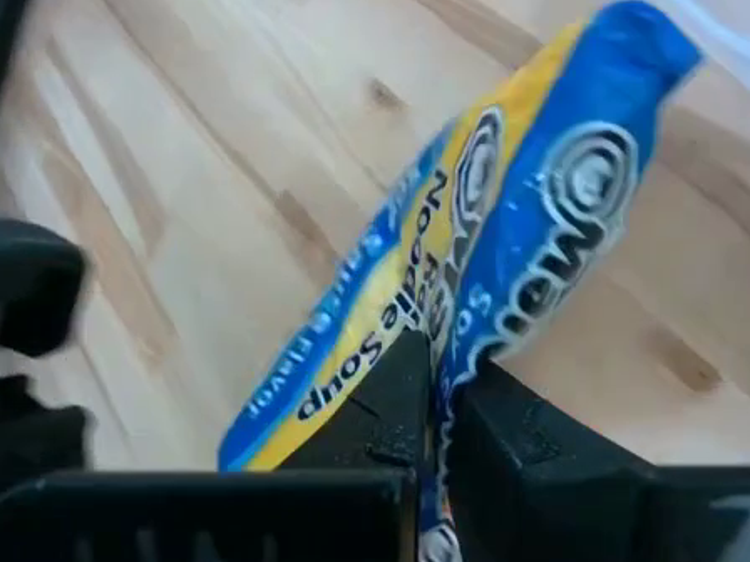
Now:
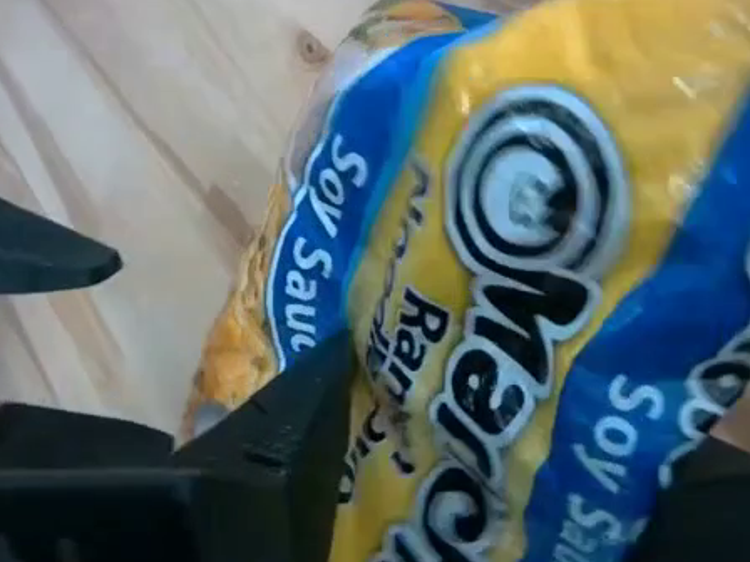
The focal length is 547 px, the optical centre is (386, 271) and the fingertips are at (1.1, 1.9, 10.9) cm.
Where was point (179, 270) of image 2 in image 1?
[244, 260]
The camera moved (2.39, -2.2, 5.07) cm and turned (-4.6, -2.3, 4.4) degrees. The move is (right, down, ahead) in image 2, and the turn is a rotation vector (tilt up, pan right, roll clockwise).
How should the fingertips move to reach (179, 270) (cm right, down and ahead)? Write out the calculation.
Same point in image 1: (244, 260)
Lens distortion: small
With the camera's turn undone = (244, 260) rotated by (4.6, 2.3, -4.4) degrees = (265, 226)
Parallax in x = 265 - 179 = 86 px
Pixels from centre = 265 - 386 = -121 px
Depth = (focal length × move right - pixels from centre × move ahead) / parallax = (547 × 2.39 - (-121) × 5.07) / 86 = (1307.33 - (-613.47)) / 86 = 1920.8 / 86 = 22.3 cm
Right of the camera = (x - centre x) × depth / focal length = (179 - 386) × 22.3 / 547 = -8.4 cm
Down from the camera = (y - centre y) × depth / focal length = (270 - 271) × 22.3 / 547 = 0.0 cm
Offset = (right, down, depth) - fingertips = (-8.4, 0.0, 22.3) - (1.1, 1.9, 10.9) = (-9.5, -1.9, 11.4) cm
Between the fingers? no
